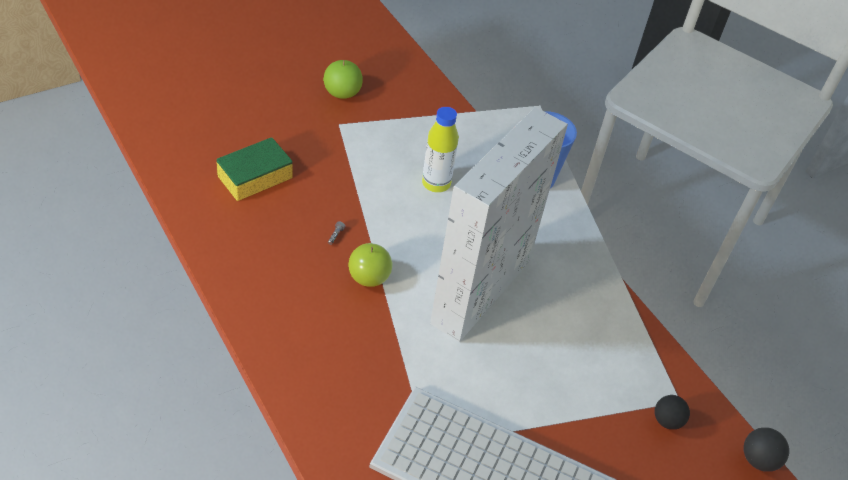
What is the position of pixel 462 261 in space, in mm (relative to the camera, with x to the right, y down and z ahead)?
(49, 28, 1246)

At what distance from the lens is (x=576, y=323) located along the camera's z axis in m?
1.405

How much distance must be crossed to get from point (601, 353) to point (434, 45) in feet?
6.272

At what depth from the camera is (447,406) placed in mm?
1273

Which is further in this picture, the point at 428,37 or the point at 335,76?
the point at 428,37

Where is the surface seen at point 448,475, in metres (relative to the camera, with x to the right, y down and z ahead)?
(0.031, 0.294, 1.208)

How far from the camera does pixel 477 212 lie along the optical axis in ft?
3.837

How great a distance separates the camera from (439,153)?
1.486 m

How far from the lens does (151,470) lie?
205.9cm

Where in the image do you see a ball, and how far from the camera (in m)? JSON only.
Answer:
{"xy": [766, 449], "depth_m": 1.240}

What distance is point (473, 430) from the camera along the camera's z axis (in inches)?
49.43

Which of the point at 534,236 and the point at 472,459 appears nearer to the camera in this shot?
the point at 472,459

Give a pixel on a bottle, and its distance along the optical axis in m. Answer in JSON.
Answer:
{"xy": [441, 151], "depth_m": 1.482}

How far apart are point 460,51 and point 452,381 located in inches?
76.72

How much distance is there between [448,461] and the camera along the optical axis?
122.1cm

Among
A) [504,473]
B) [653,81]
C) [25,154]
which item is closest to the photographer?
[504,473]

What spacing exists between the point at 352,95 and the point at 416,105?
11.3 cm

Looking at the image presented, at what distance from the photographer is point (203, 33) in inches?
69.20

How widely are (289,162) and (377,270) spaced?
0.846ft
